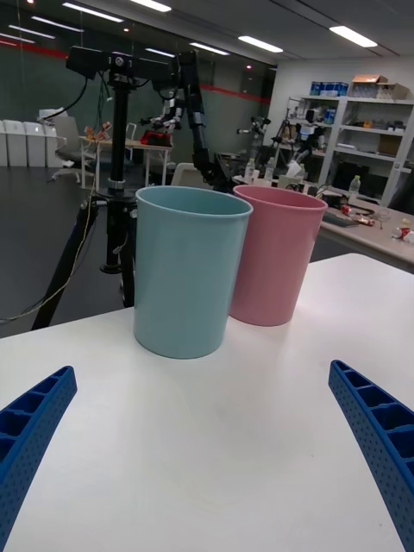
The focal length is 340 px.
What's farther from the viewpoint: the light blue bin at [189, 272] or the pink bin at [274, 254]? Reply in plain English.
Of the light blue bin at [189, 272] and the pink bin at [274, 254], the more distant from the viewpoint is the pink bin.
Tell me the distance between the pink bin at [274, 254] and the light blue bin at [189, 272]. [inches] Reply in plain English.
A straight line from the pink bin at [274, 254] to the light blue bin at [189, 272] would be 7in long.
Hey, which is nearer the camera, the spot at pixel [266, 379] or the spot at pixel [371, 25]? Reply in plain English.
In this photo, of the spot at pixel [266, 379] and the spot at pixel [371, 25], the one closer to the camera is the spot at pixel [266, 379].
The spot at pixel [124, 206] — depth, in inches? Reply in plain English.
As far as I can tell, the spot at pixel [124, 206] is 33in from the camera.
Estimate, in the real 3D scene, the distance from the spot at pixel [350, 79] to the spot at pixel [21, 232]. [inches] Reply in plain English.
Taking depth into account, the spot at pixel [350, 79] and the spot at pixel [21, 232] are 269in apart.
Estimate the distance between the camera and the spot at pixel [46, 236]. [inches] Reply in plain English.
As far as I can tell, the spot at pixel [46, 236] is 124in from the camera.
